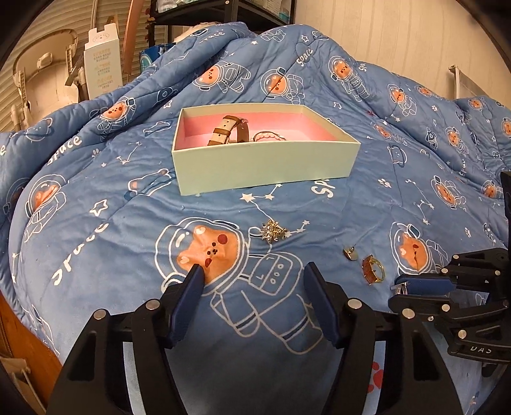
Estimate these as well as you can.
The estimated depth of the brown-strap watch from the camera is 176mm.
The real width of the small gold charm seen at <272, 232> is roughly 19mm.
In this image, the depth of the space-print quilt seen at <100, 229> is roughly 131mm.
